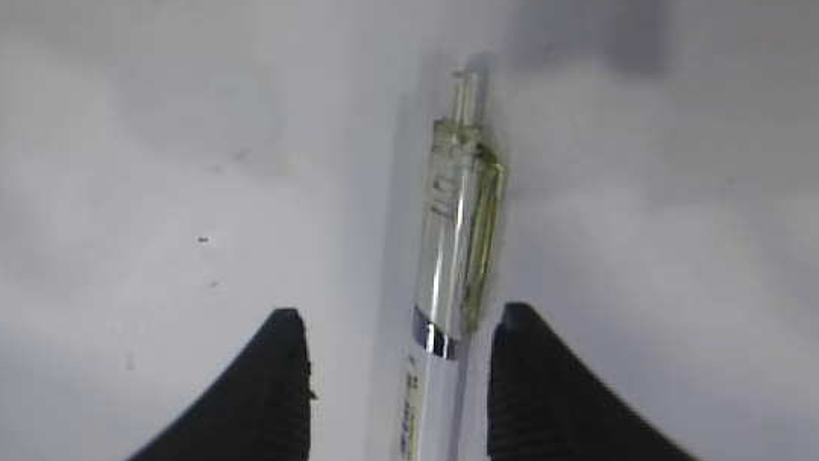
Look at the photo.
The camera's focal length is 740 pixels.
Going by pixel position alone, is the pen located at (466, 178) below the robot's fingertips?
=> no
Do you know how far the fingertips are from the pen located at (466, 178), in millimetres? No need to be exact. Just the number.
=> 45
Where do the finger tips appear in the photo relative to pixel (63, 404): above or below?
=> above
